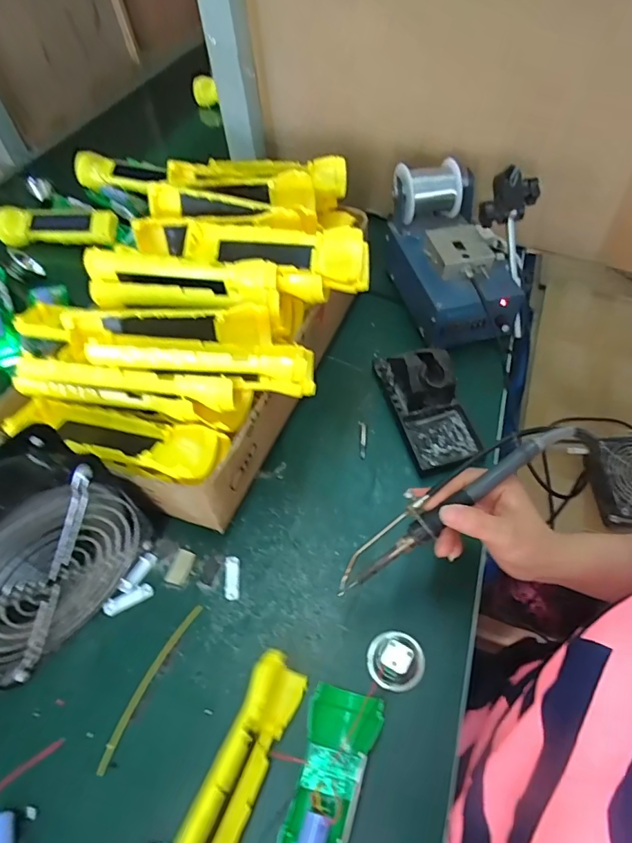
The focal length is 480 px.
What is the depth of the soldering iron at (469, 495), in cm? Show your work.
Edge pixels: (337, 593), (575, 428)
True span parallel to the image plane: about 22.3 cm
Apparent span = sqrt((575 - 337)^2 + (593 - 428)^2) = 290 px
Depth = focal length * true span / apparent span = 480 * 22.3 / 290 = 36.9 cm
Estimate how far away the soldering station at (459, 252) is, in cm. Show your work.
Edge pixels: (448, 157), (448, 350)
True span parallel to the image plane: about 23.8 cm
Apparent span = 350 - 157 = 193 px
Depth = focal length * true span / apparent span = 480 * 23.8 / 193 = 59.2 cm
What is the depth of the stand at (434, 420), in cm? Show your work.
Edge pixels: (407, 351), (449, 467)
True span parallel to the image plane: about 13.0 cm
Apparent span = sqrt((449 - 407)^2 + (467 - 351)^2) = 123 px
Depth = focal length * true span / apparent span = 480 * 13.0 / 123 = 50.7 cm
